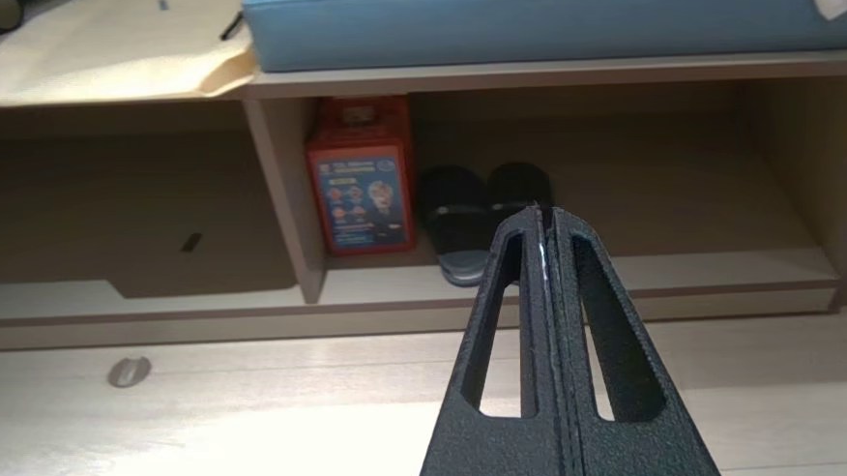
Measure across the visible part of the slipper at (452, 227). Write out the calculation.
True span ≈ 11.0 cm
Opposite edges: (427, 234), (494, 216)
Span in pixels = sqrt((494 - 427)^2 + (234 - 216)^2) = 69 px
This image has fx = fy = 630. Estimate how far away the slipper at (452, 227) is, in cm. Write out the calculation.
Distance from the camera = focal length * true span / span in pixels = 630 * 11.0 / 69 = 100.4 cm
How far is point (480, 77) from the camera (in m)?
0.703
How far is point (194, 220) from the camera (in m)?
1.063
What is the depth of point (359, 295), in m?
0.934
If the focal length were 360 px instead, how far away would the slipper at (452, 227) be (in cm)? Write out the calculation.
Distance from the camera = focal length * true span / span in pixels = 360 * 11.0 / 69 = 57.4 cm
